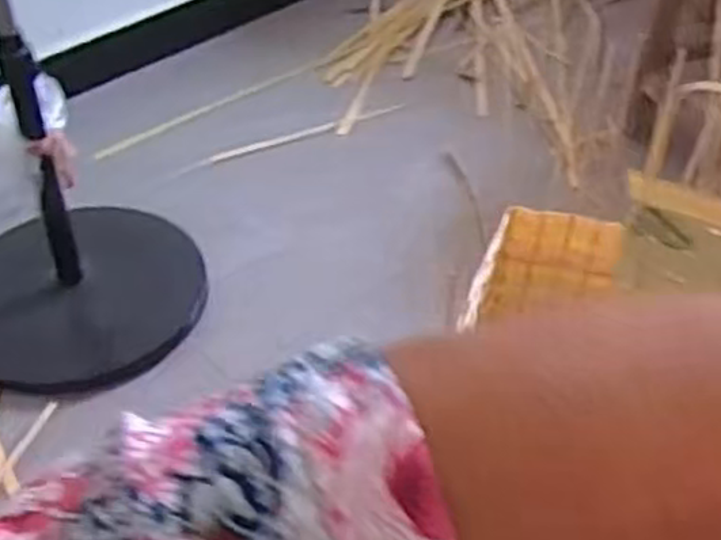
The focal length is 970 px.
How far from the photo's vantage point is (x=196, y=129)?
1.712m

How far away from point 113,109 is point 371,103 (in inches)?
18.26

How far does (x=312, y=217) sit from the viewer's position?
159.1 cm

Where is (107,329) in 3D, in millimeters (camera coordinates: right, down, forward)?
(-364, 85, 1374)

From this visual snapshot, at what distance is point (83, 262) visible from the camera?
52.05 inches

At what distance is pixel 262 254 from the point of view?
151.7cm

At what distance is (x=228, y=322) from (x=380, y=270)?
0.245 metres

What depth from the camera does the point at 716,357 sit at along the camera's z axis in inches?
7.00

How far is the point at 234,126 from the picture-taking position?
1.721m

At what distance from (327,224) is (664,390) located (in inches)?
55.13

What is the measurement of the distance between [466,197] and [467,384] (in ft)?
4.634

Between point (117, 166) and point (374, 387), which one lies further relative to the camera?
point (117, 166)

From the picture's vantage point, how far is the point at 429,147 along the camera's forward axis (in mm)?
1693

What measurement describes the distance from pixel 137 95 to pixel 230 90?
7.40 inches

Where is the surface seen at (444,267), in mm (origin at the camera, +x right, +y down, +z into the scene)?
(122, -3, 1434)

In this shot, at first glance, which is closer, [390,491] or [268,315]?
[390,491]

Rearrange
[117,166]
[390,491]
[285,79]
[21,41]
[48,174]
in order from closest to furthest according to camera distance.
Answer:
[390,491] → [21,41] → [48,174] → [117,166] → [285,79]

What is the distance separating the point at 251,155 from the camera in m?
1.681

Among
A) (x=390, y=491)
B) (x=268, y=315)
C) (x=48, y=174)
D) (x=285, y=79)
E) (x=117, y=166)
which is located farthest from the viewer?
(x=285, y=79)

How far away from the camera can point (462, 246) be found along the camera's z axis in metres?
1.472

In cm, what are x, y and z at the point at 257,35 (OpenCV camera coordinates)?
(-20.3, -45.8, 190.0)

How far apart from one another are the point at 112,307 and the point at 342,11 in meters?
0.931

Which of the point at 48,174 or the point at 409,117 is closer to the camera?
the point at 48,174
